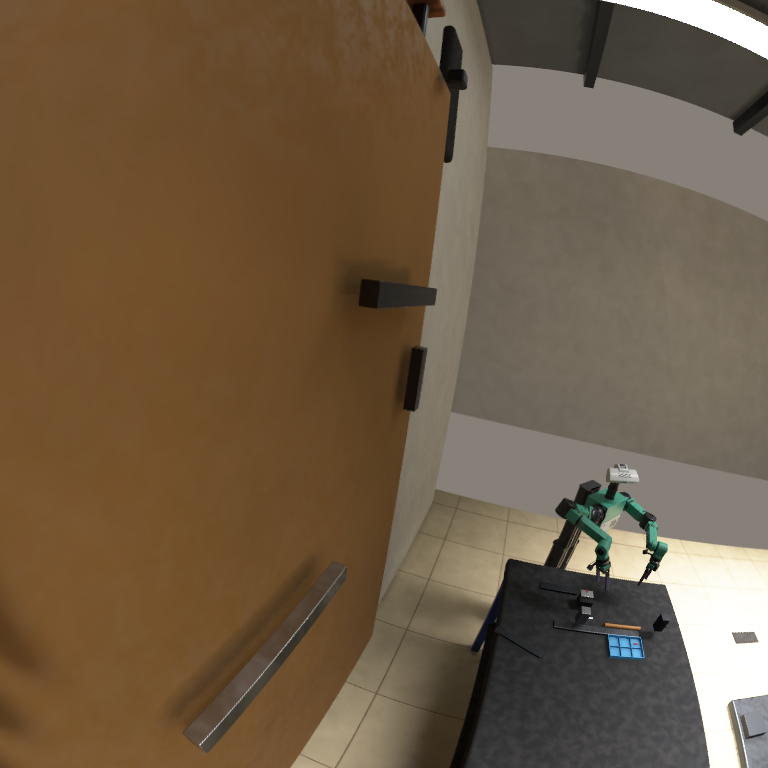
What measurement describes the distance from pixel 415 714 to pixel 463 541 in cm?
190.6

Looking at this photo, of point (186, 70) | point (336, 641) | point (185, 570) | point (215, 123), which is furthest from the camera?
point (336, 641)

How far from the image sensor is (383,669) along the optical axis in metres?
1.88

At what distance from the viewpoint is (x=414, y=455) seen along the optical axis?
93.53 inches

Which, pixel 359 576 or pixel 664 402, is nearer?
pixel 359 576

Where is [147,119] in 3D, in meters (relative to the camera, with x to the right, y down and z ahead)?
(-0.171, -0.191, 0.175)

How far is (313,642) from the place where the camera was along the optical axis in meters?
0.71

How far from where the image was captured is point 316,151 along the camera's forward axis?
14.85 inches

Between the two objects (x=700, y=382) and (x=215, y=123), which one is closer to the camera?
(x=215, y=123)

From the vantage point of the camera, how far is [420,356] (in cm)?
87.9

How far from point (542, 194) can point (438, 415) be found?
16.603 feet

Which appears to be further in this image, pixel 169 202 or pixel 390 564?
pixel 390 564

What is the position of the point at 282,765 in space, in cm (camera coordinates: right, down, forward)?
(-31.4, 117.9, 65.1)

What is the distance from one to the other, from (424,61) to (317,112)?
50.2 cm

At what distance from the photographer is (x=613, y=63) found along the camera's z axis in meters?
1.91

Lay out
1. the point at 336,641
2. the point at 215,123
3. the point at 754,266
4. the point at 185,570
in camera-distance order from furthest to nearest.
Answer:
the point at 754,266, the point at 336,641, the point at 185,570, the point at 215,123

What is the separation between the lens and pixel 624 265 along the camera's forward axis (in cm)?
526.3

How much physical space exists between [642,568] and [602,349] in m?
4.08

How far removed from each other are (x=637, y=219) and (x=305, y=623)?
7257 mm

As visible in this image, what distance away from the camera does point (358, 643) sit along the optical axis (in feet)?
3.85

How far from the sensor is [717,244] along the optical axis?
439.7 cm

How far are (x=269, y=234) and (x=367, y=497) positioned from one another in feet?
2.24

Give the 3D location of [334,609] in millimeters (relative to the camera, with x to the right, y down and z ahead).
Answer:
(-127, 578, 808)
